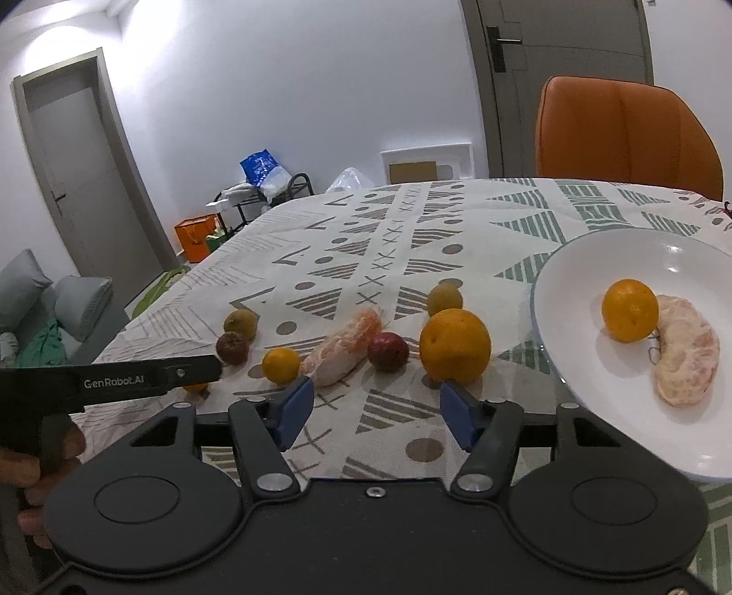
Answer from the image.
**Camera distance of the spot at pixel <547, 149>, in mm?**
About 532 mm.

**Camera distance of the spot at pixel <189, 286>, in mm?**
About 374 mm.

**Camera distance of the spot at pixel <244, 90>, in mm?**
About 1623 mm.

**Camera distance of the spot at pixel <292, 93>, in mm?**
About 1578 mm.

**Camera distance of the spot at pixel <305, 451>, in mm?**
About 172 mm.

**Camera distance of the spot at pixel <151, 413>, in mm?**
About 210 mm.

